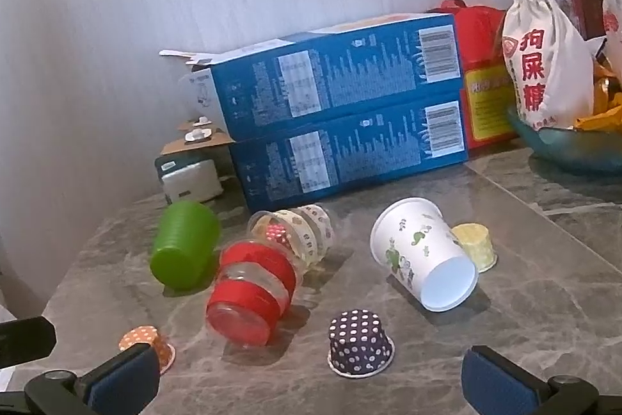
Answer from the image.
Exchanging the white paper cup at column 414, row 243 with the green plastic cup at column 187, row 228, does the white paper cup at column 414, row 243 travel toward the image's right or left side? left
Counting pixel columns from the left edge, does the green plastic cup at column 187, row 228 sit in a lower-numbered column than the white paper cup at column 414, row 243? yes
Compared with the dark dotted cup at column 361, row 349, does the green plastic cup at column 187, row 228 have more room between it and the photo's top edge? no
